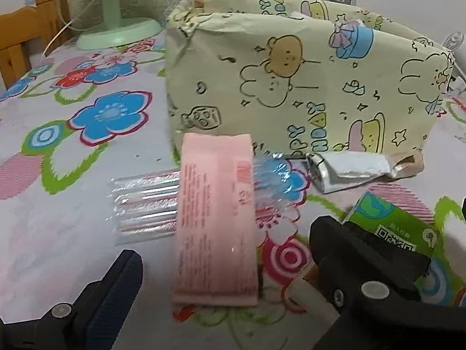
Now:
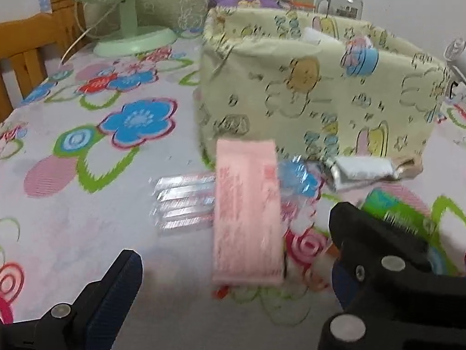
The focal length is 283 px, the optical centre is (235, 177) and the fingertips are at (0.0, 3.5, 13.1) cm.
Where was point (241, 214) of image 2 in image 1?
[207, 221]
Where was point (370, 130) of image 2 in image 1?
[364, 122]
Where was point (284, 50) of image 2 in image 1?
[260, 26]
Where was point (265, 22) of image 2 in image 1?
[248, 6]
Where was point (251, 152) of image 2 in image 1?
[223, 148]
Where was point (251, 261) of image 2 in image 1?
[219, 277]
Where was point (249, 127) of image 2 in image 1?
[221, 118]
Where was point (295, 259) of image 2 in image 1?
[273, 275]
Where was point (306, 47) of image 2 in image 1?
[287, 23]
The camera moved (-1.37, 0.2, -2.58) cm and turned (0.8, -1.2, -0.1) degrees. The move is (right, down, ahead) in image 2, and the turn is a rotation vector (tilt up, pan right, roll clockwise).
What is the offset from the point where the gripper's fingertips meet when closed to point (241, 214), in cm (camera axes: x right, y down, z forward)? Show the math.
Same point in image 1: (207, 221)
Lens distortion: small
Without the rotation = (207, 221) rotated by (-0.8, 1.2, 0.1) degrees = (213, 225)
Disparity in x = 213 - 241 = -28 px
Pixels from centre = 213 - 235 = -22 px
Depth = (focal length · move right - pixels from centre · move ahead) / disparity = (283 · (-1.37) - (-22) · (-2.58)) / (-28) = (-387.71 - 56.76) / (-28) = -444.47 / (-28) = 15.9 cm
Right of the camera = (x - centre x) · depth / focal length = (241 - 235) · 15.9 / 283 = 0.3 cm
Down from the camera = (y - centre y) · depth / focal length = (214 - 177) · 15.9 / 283 = 2.1 cm
Offset = (right, down, depth) - fingertips = (0.3, 2.1, 15.9) - (0.0, 3.5, 13.1) = (0.3, -1.4, 2.8) cm
Would the fingertips close on that exact spot? no
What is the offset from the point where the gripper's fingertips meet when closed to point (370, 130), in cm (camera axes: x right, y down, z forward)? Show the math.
Same point in image 1: (364, 122)
Lens distortion: too large to triangulate
Depth ≈ 19.6 cm
Right of the camera ≈ 10.3 cm
Down from the camera ≈ -3.6 cm
Offset = (right, down, depth) - fingertips = (10.3, -3.6, 19.6) - (0.0, 3.5, 13.1) = (10.3, -7.1, 6.5) cm
Would the fingertips close on that exact spot? no
